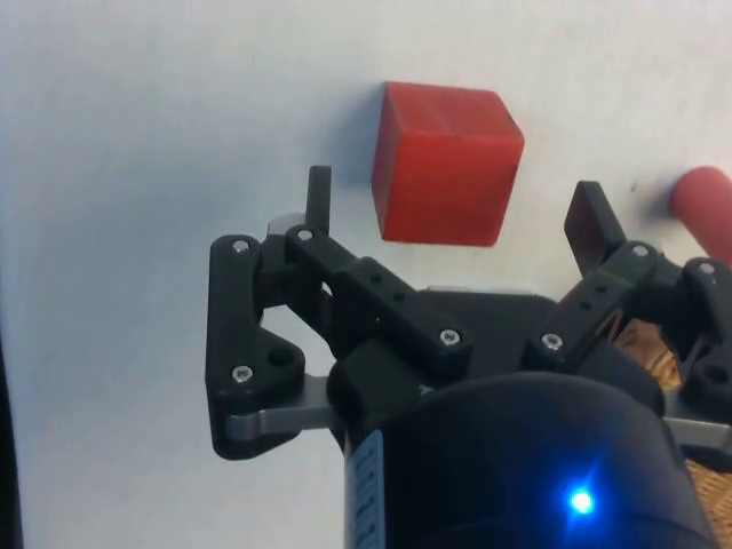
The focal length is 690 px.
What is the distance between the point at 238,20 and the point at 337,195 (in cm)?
8.7

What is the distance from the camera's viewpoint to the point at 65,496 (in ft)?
1.417

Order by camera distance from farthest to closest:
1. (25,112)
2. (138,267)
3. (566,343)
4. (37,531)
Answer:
(37,531) > (138,267) > (25,112) > (566,343)

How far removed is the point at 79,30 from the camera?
0.272 m

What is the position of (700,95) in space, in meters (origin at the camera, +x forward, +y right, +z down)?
(0.308, 0.146, -0.084)

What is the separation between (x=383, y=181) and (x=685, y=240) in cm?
17.0

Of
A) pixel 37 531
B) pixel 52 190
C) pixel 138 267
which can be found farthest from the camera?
pixel 37 531

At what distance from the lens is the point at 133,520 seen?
451 mm

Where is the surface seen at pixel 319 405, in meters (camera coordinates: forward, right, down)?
(0.145, -0.010, 0.025)

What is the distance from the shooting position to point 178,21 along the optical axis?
273 millimetres

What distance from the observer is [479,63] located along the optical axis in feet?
0.957

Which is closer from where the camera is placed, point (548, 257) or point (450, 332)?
point (450, 332)

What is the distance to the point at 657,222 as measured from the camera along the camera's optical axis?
34.6cm

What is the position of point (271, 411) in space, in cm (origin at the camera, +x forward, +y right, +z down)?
(14.3, -2.0, 2.6)

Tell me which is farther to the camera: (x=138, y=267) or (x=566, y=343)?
(x=138, y=267)

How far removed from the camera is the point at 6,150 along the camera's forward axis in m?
0.298

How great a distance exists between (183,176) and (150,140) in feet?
0.069

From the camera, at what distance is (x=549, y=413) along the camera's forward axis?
11.3cm

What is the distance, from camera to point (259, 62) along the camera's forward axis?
0.284 m

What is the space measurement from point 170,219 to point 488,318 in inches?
8.30

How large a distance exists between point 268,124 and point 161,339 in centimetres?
13.4

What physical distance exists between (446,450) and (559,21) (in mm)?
228
